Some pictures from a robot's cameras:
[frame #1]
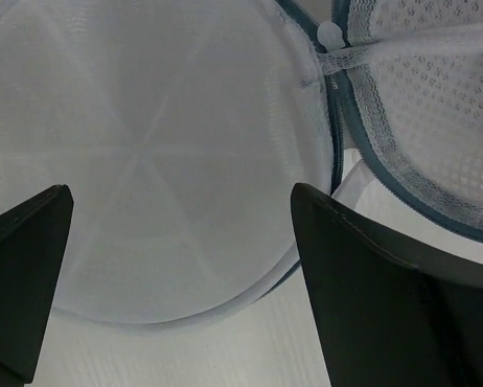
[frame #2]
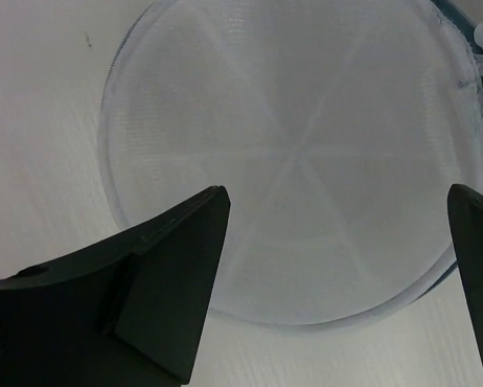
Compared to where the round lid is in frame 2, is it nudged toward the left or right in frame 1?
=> Left.
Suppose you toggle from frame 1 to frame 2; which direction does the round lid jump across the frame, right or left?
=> Right.
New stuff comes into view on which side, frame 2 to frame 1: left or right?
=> Right.
